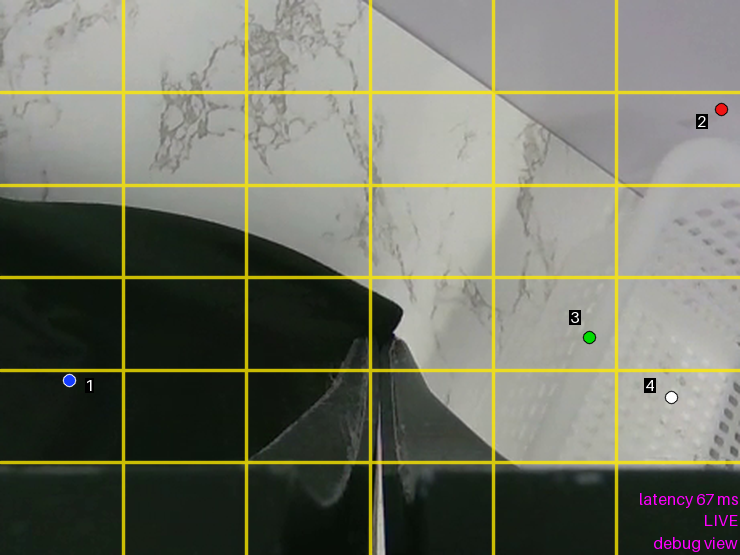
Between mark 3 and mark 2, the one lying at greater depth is mark 2.
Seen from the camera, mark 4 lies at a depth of 38.7cm.
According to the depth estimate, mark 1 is 28.5cm from the camera.
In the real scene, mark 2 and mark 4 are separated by 18.3cm, point to point.
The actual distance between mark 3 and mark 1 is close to 22.7cm.
